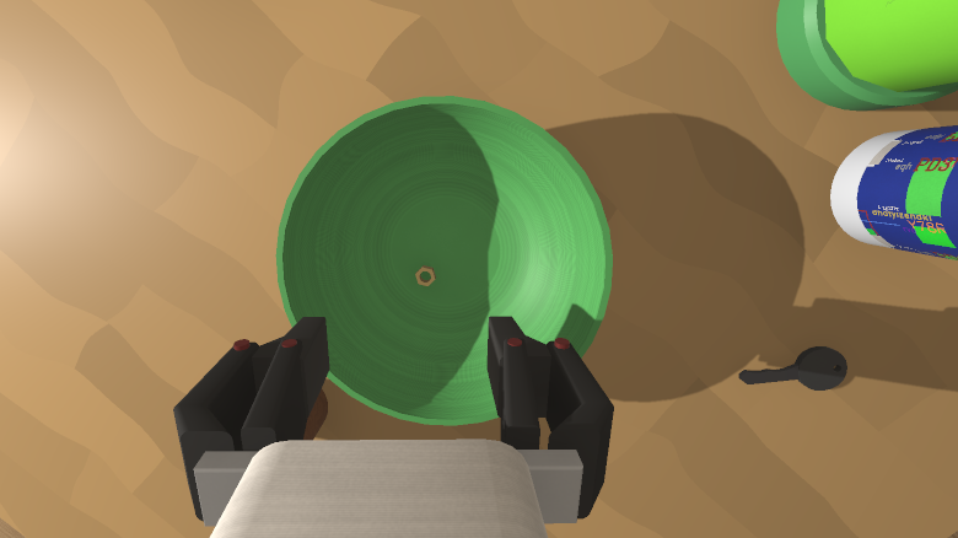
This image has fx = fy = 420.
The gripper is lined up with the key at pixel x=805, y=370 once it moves 20.7 cm to the right and 4.5 cm down.
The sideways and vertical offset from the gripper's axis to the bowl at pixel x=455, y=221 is 2.1 cm to the right and 3.0 cm up.
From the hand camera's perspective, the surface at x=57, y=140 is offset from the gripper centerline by 7.1 cm up.
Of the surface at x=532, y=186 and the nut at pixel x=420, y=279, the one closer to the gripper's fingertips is the nut at pixel x=420, y=279.
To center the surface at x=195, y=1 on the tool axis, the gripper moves 11.5 cm to the left and 14.2 cm up.
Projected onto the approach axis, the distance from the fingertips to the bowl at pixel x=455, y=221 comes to 7.5 cm.
